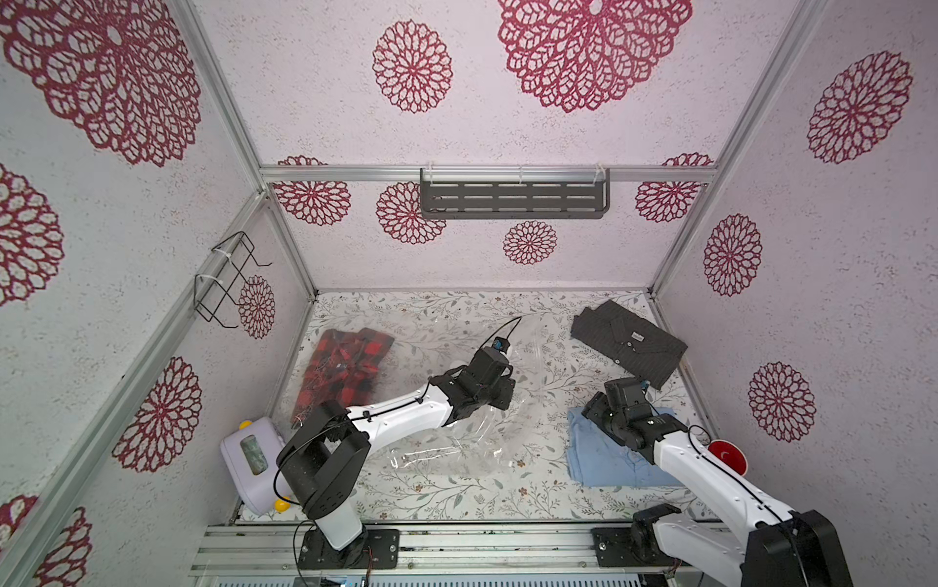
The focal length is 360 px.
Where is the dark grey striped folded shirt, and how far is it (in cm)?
(621, 335), 109.3 cm
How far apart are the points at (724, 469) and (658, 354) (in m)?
0.595
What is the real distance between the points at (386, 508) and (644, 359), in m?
0.786
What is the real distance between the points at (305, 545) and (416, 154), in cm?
92.9
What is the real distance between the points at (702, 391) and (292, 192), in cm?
128.0
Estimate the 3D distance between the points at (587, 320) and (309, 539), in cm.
93.2
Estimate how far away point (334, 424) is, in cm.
50.2
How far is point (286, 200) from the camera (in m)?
1.015
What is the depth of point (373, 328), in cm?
113.8
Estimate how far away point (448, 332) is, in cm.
113.4
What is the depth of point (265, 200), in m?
0.963
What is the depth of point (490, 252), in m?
1.175
